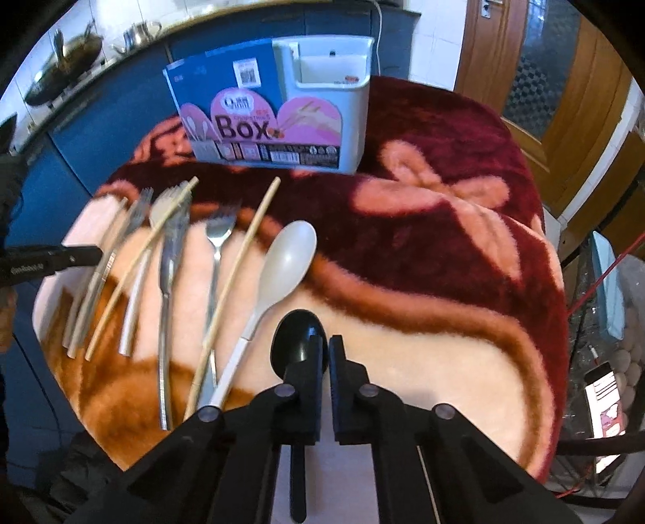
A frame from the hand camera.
the spot at (224, 435) or the spot at (402, 98) in front = The spot at (224, 435)
the spot at (375, 156) to the spot at (141, 310) straight line = 10 inches
viewer distance to the spot at (141, 310) = 6 inches
the spot at (143, 417) depth value = 4 inches
the spot at (508, 335) distance from the spot at (211, 371) = 7 inches
3D dist the spot at (143, 417) to the spot at (224, 435) = 4 inches
